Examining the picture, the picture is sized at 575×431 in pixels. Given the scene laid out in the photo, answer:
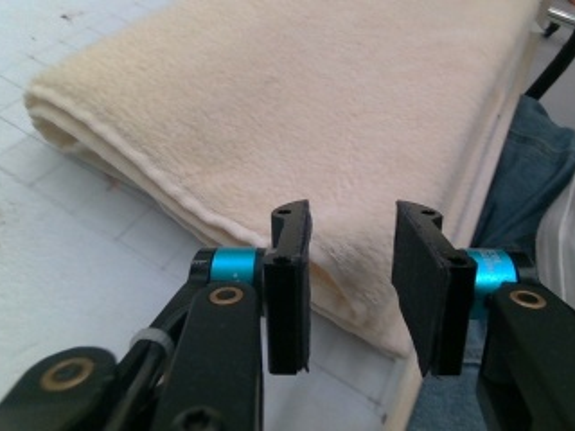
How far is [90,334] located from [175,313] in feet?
0.277

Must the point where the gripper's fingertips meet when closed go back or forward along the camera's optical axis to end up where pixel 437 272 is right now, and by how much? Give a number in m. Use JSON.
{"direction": "back", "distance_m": 0.039}

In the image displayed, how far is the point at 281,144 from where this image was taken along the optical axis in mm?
177

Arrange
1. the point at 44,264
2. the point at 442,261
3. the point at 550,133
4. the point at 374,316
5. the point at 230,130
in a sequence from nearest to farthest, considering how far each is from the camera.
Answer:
the point at 442,261
the point at 374,316
the point at 44,264
the point at 230,130
the point at 550,133

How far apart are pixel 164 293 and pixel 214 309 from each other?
3.60 inches

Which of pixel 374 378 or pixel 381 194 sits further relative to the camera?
pixel 381 194

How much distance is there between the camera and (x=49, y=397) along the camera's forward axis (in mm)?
52

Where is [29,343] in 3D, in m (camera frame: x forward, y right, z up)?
(0.136, -0.086, -0.043)

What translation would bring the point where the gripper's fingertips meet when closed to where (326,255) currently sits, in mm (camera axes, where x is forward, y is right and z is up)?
(22, -4, -6)

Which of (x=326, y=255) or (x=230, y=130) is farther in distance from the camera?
(x=230, y=130)

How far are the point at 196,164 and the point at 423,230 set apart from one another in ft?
0.332

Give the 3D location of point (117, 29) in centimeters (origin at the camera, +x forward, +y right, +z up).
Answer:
(24.4, -10.3, 11.3)

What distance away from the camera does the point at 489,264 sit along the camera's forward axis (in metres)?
0.076

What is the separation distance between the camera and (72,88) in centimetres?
16.4

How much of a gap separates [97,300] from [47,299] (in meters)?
0.017

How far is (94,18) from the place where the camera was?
0.810ft

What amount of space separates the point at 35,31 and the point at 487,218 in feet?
1.144

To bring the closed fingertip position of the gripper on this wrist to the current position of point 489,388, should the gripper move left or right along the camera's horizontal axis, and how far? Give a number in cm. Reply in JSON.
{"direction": "right", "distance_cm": 1.9}

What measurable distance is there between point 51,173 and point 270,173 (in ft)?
0.317

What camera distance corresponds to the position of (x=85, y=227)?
163 mm

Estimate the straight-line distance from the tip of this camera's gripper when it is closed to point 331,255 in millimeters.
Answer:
23

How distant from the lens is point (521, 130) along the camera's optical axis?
34.8cm

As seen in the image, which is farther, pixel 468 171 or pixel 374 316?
pixel 468 171

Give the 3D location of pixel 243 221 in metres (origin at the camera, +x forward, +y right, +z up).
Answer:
(0.144, -0.016, -0.002)

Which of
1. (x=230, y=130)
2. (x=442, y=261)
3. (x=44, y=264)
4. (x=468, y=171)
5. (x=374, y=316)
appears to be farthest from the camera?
(x=468, y=171)

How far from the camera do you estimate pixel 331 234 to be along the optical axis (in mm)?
144

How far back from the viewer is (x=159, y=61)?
0.611ft
